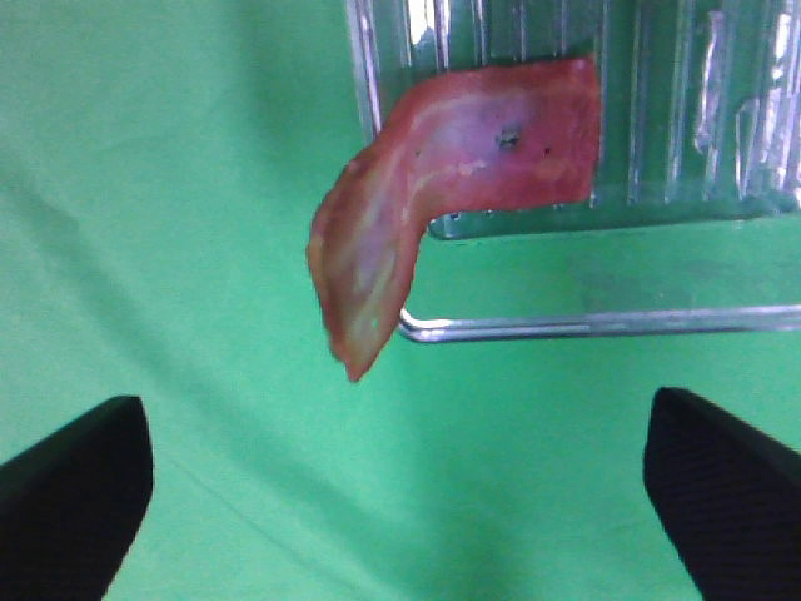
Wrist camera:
In the left-right direction, the red-brown toy bacon strip located at <491, 137> is displaced from the claw by 3 centimetres to the right.
The remaining forward travel before the fingers are even with the red-brown toy bacon strip located at <491, 137> is 8 centimetres.
